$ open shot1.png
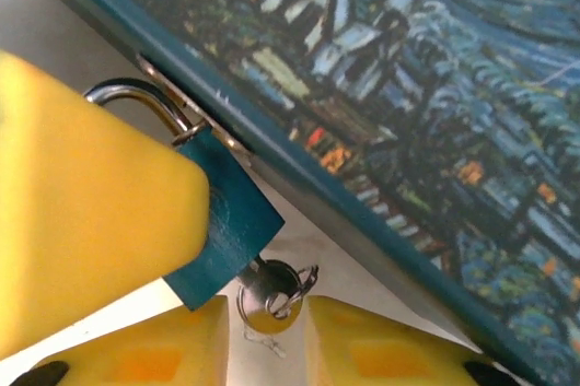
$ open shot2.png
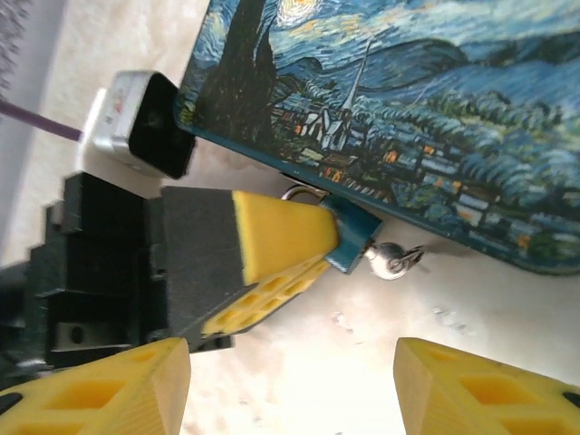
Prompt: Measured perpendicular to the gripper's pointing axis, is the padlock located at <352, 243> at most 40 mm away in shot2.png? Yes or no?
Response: yes

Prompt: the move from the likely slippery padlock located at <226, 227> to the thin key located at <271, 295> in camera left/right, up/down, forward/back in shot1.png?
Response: right 8 mm, down 15 mm, forward 8 mm

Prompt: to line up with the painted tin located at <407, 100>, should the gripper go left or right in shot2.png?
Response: right

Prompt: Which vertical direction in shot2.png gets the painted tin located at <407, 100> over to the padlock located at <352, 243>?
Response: down

